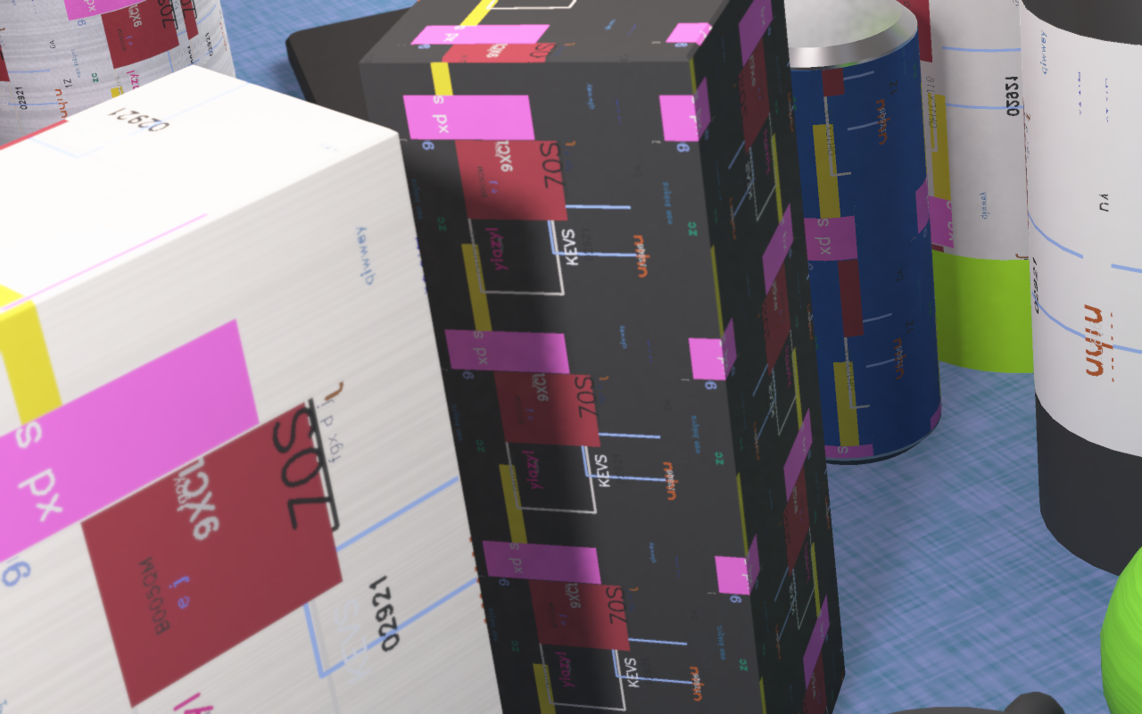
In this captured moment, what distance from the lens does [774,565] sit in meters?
0.529

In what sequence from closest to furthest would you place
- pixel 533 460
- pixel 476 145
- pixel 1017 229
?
pixel 476 145
pixel 533 460
pixel 1017 229

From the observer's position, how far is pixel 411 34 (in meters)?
0.479

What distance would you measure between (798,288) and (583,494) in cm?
7.5

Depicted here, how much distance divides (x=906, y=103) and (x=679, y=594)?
0.634 feet

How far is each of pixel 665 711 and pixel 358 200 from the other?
0.183m

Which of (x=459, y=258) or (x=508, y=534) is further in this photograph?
(x=508, y=534)

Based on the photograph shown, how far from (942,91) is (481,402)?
0.811 feet

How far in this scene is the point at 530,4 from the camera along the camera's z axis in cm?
48.6

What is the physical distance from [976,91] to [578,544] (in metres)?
0.241

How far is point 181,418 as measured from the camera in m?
0.383

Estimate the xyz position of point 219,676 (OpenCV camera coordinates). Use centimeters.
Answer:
(-6.1, 5.6, 40.5)

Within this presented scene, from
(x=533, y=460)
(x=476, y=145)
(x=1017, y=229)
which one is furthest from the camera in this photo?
(x=1017, y=229)

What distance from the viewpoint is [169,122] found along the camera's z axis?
414 millimetres

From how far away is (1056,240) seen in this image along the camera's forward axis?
599mm

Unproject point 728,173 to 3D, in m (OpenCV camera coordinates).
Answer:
(0.032, -0.038, 0.479)

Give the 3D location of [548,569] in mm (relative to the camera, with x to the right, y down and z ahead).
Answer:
(-5, 48, 522)

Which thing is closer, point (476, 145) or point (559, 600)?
point (476, 145)

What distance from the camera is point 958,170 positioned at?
705 mm

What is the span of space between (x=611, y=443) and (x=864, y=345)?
191mm

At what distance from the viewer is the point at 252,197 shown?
0.381 metres

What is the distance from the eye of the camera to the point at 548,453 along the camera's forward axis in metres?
0.506
